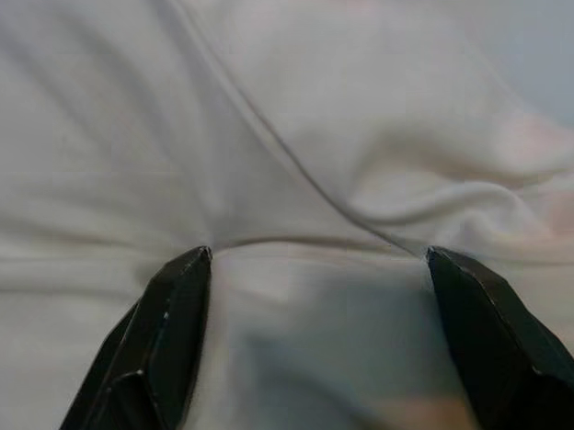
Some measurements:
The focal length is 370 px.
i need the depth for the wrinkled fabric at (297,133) Approx. 9.8 cm
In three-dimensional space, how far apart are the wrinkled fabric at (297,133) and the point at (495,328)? Approx. 6.4 cm
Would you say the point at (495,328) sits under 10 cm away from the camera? Yep
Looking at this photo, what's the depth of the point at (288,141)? Approx. 9.8 cm
